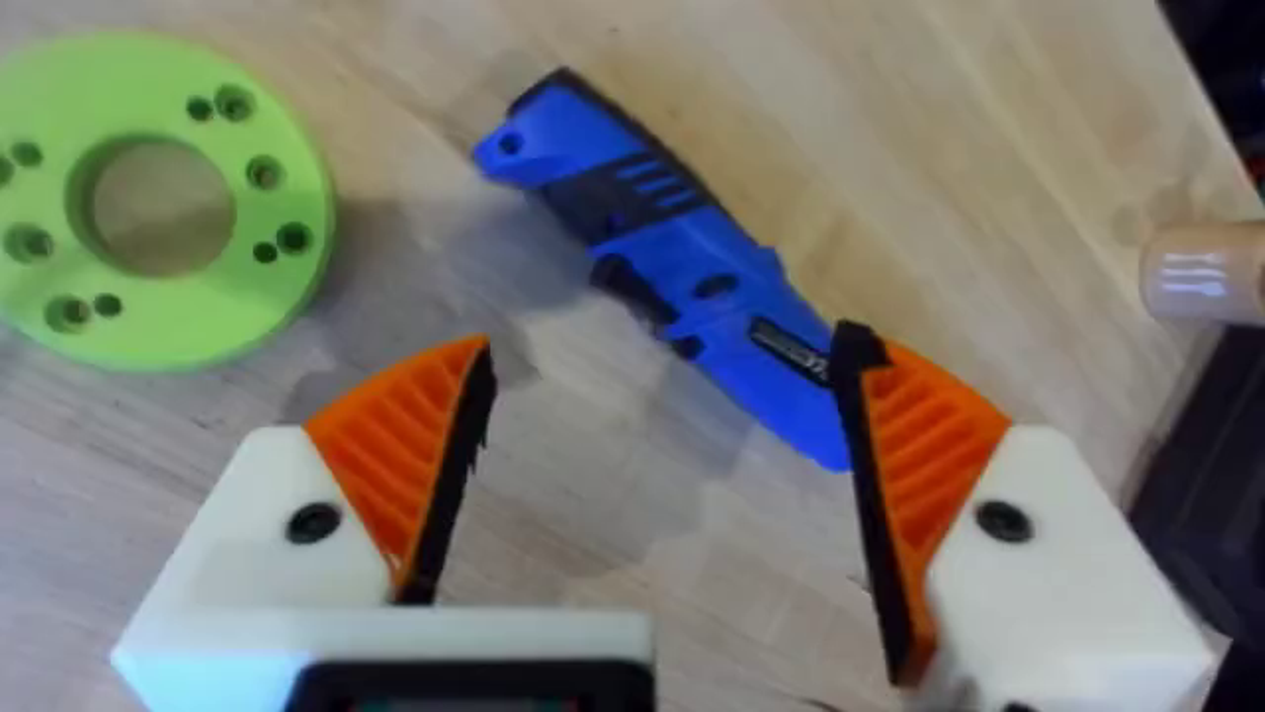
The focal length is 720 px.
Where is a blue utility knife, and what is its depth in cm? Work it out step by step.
Location: (663, 267)
Endpoints: (649, 320), (739, 225)
Apparent size = sqrt((739 - 649)**2 + (320 - 225)**2) = 131 px
Real size ~ 4.7 cm
Depth = focal length * real size / apparent size = 720 * 4.7 / 131 = 25.8 cm
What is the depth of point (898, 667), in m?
0.109
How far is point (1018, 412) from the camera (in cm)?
39.4
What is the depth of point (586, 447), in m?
0.281
